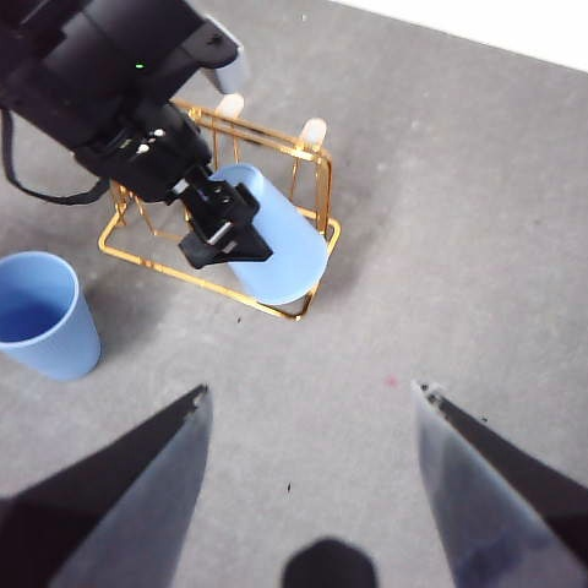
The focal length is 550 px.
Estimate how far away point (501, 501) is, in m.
0.088
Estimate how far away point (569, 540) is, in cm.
7.1
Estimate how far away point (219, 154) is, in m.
0.634
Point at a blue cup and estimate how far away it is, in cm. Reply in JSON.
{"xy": [25, 305], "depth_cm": 47.4}
